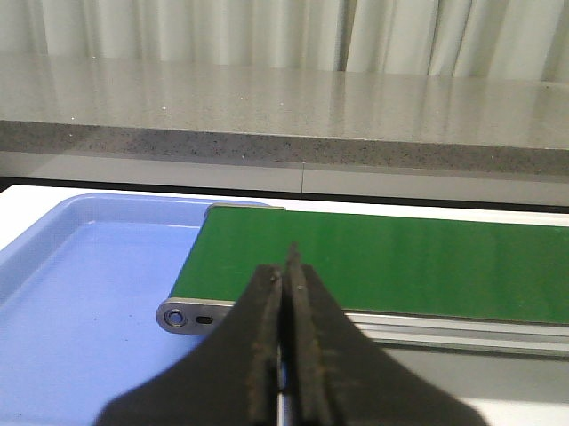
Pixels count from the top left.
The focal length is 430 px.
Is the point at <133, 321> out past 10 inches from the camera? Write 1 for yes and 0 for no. 1
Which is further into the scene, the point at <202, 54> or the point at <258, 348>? point at <202, 54>
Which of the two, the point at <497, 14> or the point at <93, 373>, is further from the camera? point at <497, 14>
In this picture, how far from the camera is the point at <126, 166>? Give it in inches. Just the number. 24.7
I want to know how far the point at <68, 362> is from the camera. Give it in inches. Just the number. 13.2
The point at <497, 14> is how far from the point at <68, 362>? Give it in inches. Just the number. 47.5
